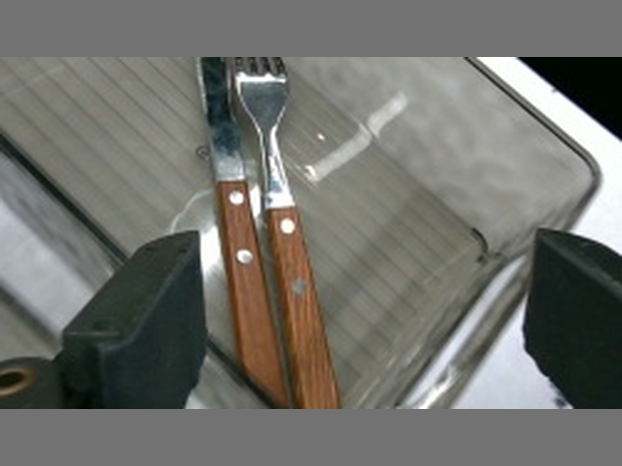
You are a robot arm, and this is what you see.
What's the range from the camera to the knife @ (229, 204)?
The camera sees the knife @ (229, 204) at a depth of 23.0 cm.
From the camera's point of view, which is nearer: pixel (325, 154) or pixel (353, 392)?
Measured from the camera, the closer of pixel (325, 154) and pixel (353, 392) is pixel (353, 392).
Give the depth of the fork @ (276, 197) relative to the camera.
Measured from the camera, the fork @ (276, 197) is 23.8 cm away.
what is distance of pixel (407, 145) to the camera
Pixel (407, 145) has a depth from the camera of 26.5 cm.
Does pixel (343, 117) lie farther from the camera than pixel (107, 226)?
Yes.
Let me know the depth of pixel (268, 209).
Pixel (268, 209) sits 23.5 cm from the camera.
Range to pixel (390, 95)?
The camera is separated from pixel (390, 95) by 25.3 cm.
